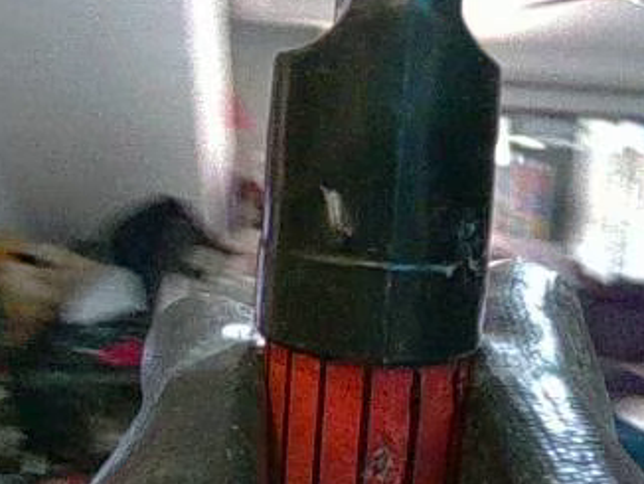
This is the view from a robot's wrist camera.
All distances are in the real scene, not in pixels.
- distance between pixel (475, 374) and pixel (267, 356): 2.0 cm
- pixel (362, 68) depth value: 7.1 cm
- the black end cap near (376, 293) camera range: 7.1 cm
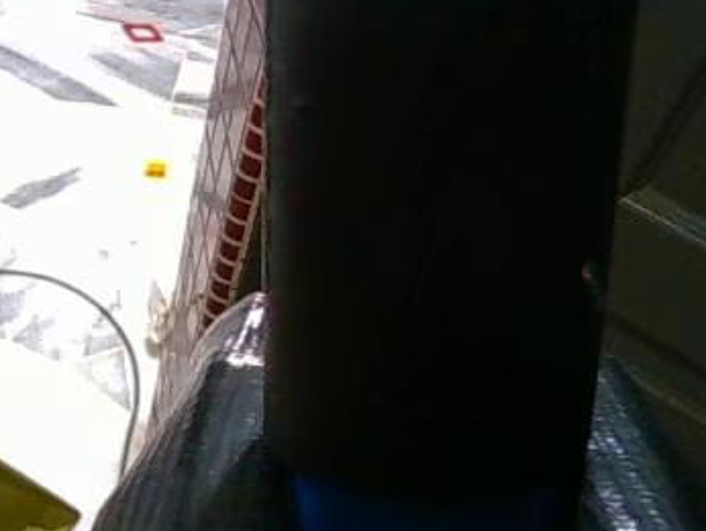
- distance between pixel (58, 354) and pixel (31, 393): 7.0 cm
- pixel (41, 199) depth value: 126.5 cm
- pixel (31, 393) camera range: 99.5 cm
